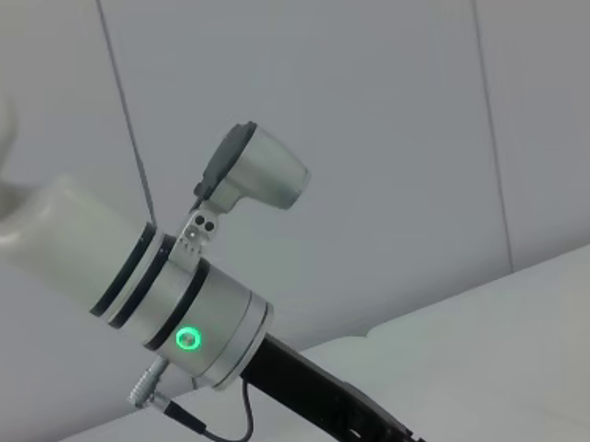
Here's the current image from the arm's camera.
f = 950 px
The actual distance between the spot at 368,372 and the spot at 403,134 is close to 23 cm.
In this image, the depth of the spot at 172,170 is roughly 84 cm.
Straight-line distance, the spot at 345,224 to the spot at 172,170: 18 cm.
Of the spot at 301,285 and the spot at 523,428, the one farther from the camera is the spot at 301,285.
